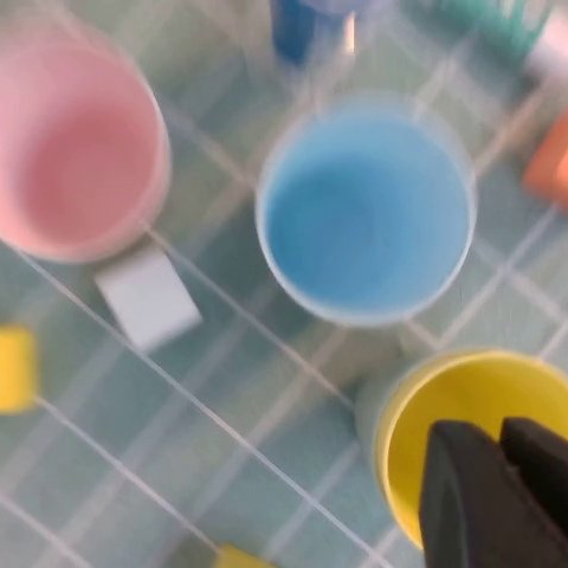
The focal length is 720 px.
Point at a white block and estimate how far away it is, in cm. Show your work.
Location: (153, 307)
Edge pixels: (116, 316), (180, 281)
Apparent size = sqrt((180 - 116)**2 + (316 - 281)**2) = 73 px
True size ~ 3.2 cm
Depth = focal length * true size / apparent size = 720 * 3.2 / 73 = 31.6 cm
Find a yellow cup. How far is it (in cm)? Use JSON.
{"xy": [478, 387], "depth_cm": 30.8}
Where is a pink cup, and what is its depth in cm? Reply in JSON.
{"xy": [52, 142], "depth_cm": 34.4}
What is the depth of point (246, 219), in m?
0.350
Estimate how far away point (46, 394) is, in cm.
35.3
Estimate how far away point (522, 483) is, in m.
0.094
